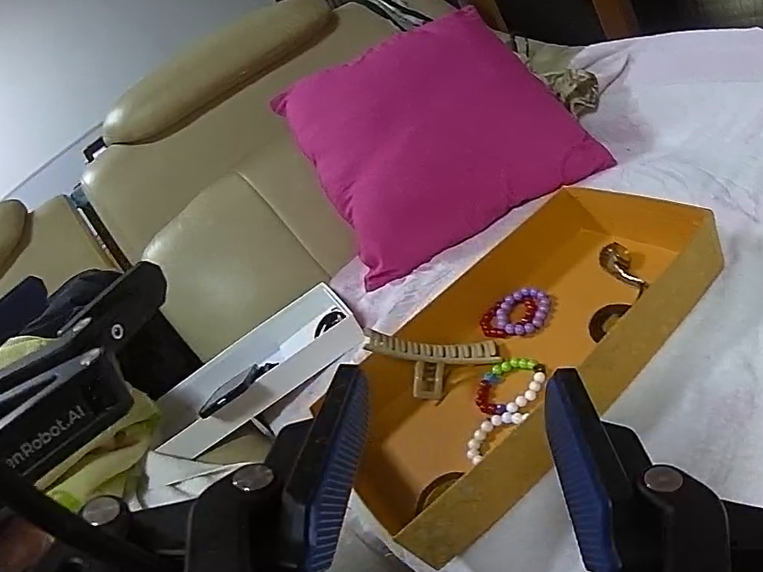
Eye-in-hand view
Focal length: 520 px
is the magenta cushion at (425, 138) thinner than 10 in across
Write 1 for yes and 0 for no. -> 0
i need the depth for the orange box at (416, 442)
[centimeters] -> 44.5 cm, roughly.
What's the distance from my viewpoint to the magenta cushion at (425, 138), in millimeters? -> Estimated at 705 mm.
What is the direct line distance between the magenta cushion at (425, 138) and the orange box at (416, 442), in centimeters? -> About 41.2 cm apart.
